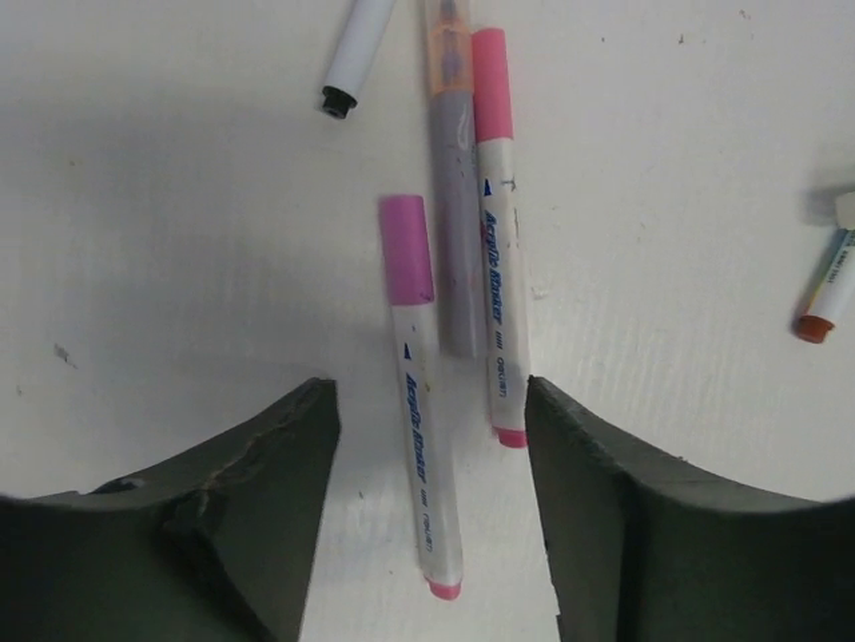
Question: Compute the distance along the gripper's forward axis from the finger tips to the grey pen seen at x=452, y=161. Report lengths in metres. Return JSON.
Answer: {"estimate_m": 0.048}

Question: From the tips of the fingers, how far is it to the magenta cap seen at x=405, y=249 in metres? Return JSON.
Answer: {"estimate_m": 0.040}

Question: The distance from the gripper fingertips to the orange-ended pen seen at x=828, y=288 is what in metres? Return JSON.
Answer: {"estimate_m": 0.156}

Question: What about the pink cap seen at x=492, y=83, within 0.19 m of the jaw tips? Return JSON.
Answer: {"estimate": true}

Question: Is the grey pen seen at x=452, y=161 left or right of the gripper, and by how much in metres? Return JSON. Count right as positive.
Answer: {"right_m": 0.006}

